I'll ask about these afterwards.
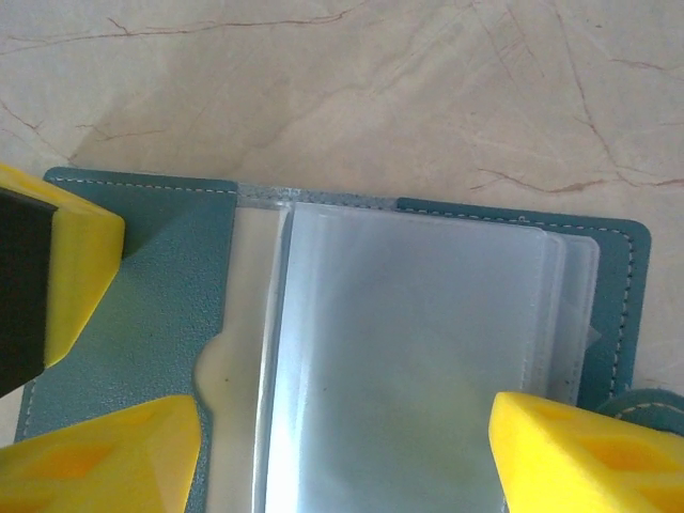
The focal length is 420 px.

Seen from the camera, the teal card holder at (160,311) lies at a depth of 12 cm.
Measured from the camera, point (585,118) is 10 cm away.
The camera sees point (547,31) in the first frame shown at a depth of 10 cm.
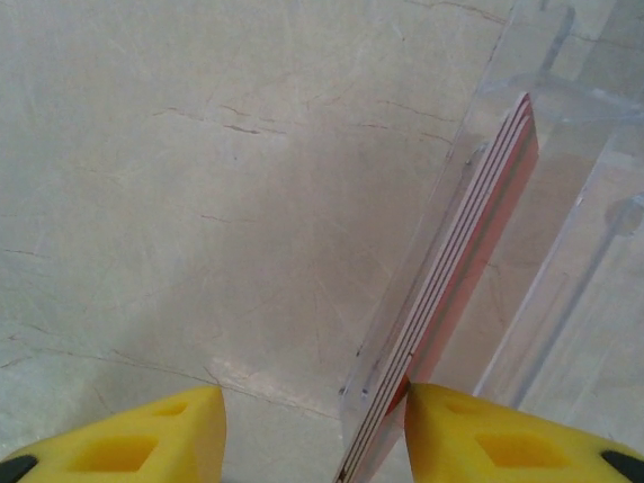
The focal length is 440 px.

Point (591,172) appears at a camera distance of 11 cm.
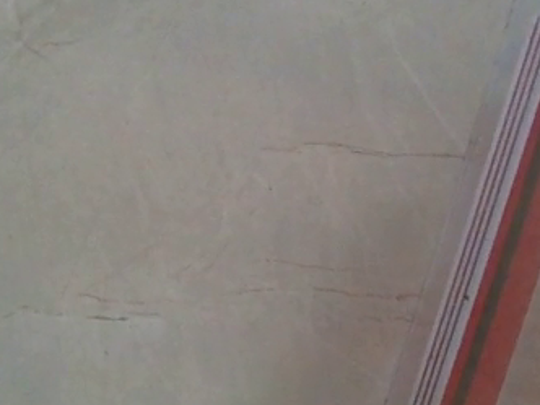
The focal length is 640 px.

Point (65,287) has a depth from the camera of 15 cm.
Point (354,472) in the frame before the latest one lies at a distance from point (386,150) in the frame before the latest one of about 8 cm.
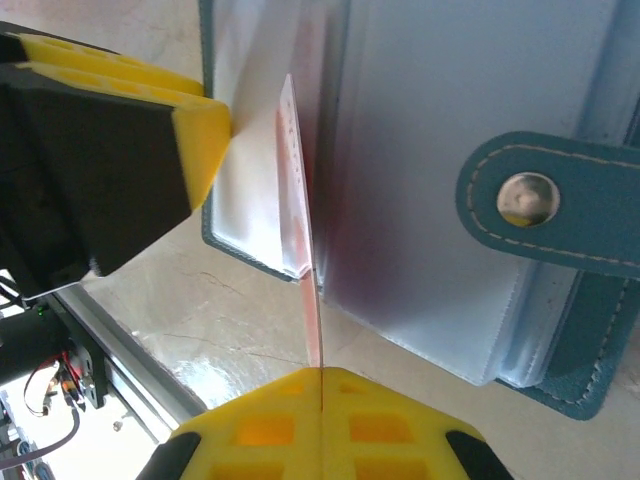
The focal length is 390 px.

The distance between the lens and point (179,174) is 12 cm.
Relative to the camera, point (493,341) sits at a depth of 10 cm.
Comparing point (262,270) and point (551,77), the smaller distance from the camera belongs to point (551,77).
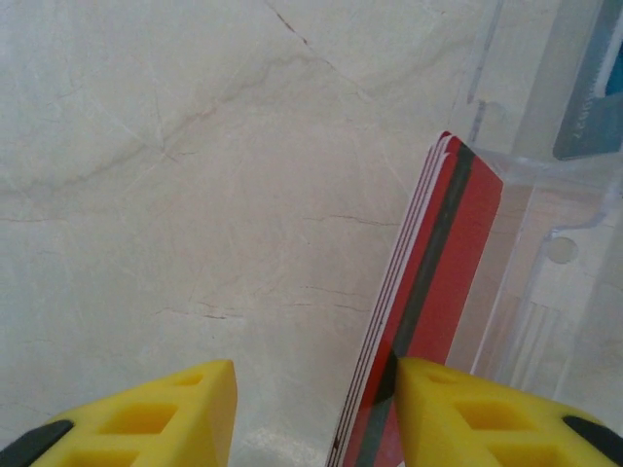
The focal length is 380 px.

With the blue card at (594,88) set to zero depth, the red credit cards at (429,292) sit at -2 cm.
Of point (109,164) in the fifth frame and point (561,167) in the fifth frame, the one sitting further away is point (109,164) in the fifth frame.
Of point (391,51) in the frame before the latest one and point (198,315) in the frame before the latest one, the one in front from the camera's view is point (391,51) in the frame before the latest one.
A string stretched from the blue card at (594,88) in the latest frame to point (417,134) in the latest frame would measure 5 cm.
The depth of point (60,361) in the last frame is 17 cm.
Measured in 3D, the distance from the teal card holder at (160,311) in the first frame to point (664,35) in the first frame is 14 cm.
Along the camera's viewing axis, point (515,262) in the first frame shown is 10 cm out.
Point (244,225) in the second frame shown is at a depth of 13 cm.
